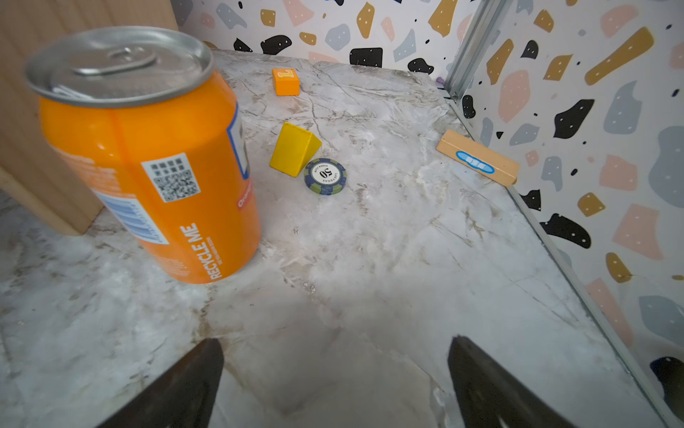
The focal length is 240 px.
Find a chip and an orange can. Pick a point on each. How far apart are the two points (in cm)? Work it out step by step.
Chip: at (326, 173), depth ≈ 22.6 cm
Orange can: at (141, 121), depth ≈ 7.5 cm
Gap in the image plane ≈ 5.2 cm
Depth gap = 22.6 - 7.5 = 15.1 cm
Straight-line distance = √(gap in the image plane² + depth gap²) = √(5.2² + 15.1²) = 16.0 cm
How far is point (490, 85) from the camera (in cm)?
38.2
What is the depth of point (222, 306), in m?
0.152
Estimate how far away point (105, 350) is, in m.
0.130
